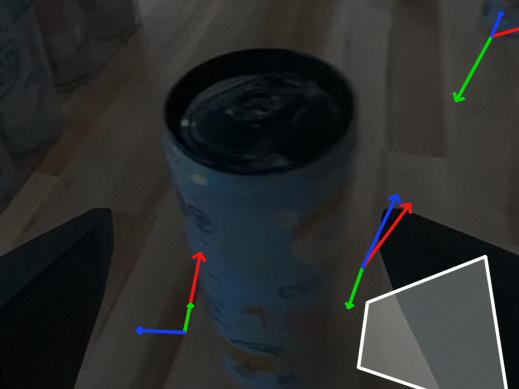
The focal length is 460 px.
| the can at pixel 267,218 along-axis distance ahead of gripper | 0.6 centimeters |
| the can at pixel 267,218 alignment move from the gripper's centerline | right by 0.4 centimeters and up by 0.0 centimeters |
